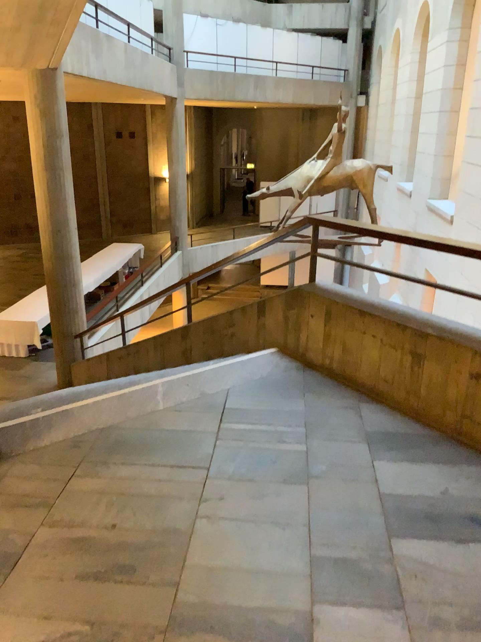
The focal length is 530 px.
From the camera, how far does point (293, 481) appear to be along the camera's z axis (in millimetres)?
2354

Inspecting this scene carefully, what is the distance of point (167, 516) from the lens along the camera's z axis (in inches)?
84.2

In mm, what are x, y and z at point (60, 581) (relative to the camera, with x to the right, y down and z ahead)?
(-620, 924, 1846)

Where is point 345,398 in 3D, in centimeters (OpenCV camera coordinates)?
(62, 49, 310)

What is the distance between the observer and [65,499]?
7.38 ft

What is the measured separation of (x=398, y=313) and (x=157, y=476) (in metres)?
1.57

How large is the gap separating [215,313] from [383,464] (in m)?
2.48

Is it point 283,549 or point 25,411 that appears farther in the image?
point 25,411

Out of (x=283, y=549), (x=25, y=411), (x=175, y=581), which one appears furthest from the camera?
(x=25, y=411)

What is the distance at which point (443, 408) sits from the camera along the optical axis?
2758 mm

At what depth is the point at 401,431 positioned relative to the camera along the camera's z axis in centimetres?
276

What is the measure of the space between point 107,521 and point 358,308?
1854mm

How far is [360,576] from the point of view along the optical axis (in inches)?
73.0

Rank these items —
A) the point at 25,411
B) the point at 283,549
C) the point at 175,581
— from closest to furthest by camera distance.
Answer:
1. the point at 175,581
2. the point at 283,549
3. the point at 25,411

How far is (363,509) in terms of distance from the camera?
219 cm

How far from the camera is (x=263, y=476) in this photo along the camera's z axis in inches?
94.0

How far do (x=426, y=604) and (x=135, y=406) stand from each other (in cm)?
178

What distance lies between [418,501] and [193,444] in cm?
107

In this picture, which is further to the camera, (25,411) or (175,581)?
(25,411)

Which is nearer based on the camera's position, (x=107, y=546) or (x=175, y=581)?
(x=175, y=581)

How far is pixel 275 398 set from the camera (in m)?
3.09

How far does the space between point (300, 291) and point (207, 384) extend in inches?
35.8

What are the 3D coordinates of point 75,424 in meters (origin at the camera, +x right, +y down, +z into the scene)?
(-0.86, 0.58, 2.80)
